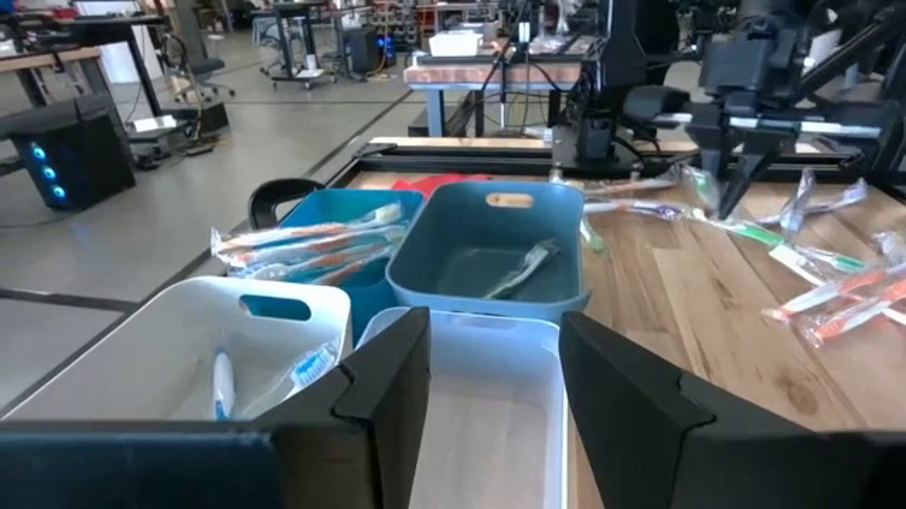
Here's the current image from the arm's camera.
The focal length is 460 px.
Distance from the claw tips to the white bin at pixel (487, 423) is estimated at 217 mm.
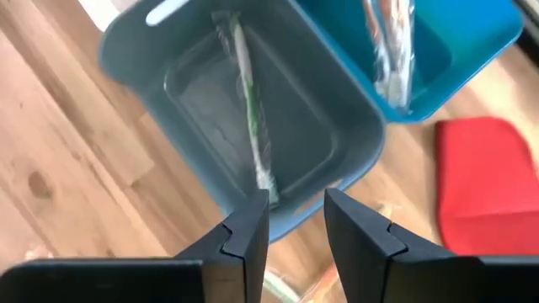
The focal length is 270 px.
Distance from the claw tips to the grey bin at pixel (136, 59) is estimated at 203 mm.
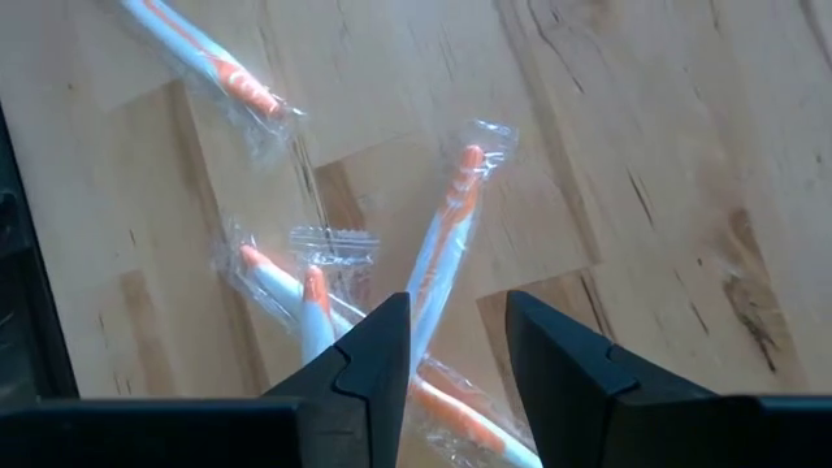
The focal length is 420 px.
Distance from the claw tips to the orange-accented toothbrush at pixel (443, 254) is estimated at 38 mm.
